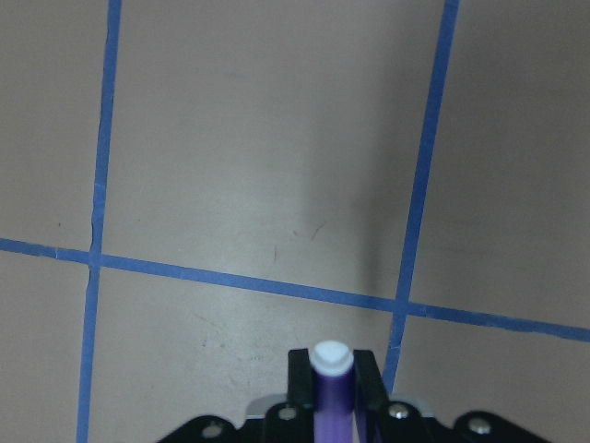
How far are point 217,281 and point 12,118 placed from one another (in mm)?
203

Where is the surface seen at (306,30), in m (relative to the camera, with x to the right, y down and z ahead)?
(0.006, -0.138, 0.306)

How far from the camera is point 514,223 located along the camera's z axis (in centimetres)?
31.3

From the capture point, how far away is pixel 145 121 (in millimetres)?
323

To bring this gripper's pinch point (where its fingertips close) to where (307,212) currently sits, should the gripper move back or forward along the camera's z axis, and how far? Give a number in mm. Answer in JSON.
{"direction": "forward", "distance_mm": 163}

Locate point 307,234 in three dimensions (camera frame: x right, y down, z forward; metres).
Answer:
(0.008, 0.009, 0.325)

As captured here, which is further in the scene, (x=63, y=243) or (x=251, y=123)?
(x=63, y=243)

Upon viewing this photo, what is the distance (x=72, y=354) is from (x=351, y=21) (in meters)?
0.341

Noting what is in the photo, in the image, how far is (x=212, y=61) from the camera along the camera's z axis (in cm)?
31.4

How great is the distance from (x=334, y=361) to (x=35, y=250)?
0.983 ft

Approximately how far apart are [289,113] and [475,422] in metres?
0.251

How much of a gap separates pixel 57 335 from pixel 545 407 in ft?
1.291

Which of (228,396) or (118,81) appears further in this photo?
(228,396)

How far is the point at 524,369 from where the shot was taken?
1.073 ft

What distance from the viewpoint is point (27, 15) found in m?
0.319

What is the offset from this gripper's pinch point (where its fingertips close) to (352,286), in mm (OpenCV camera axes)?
(30, -9, 168)

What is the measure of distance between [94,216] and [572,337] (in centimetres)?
37.8

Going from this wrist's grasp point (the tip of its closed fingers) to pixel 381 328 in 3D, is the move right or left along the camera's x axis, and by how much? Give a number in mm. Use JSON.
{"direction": "right", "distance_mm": 52}

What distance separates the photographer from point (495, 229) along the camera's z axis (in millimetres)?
315

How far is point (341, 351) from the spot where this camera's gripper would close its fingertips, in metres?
0.016

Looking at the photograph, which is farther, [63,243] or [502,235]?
[63,243]

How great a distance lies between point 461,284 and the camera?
322mm

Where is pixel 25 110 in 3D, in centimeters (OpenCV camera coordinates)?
(-21.0, -8.7, 32.9)

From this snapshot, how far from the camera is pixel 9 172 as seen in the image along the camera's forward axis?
13.25 inches

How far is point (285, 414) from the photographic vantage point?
0.113m
